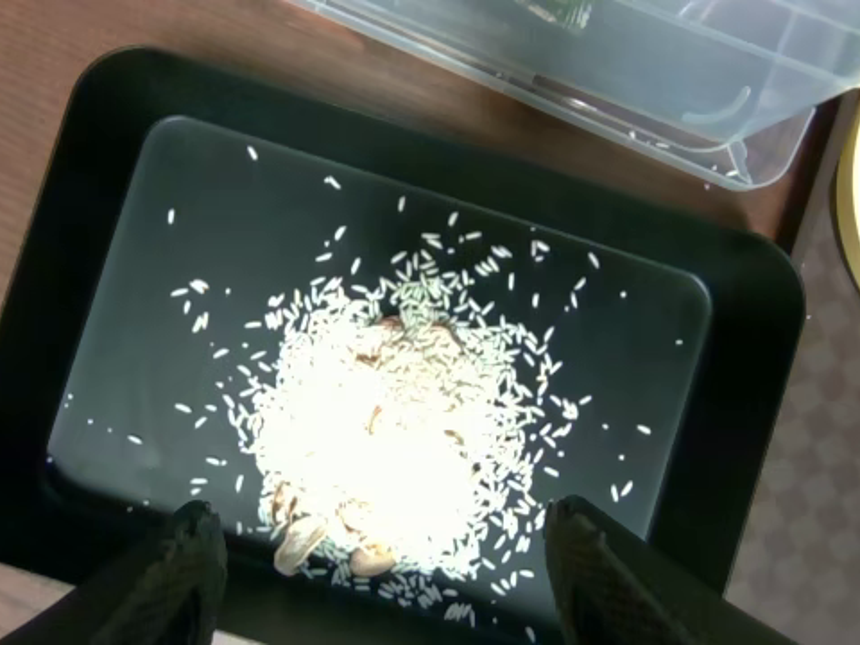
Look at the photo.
Input: Current distance from fingertips to the black tray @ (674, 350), in centimetres? A rough figure will do. Reply in plain English.
Output: roughly 19 centimetres
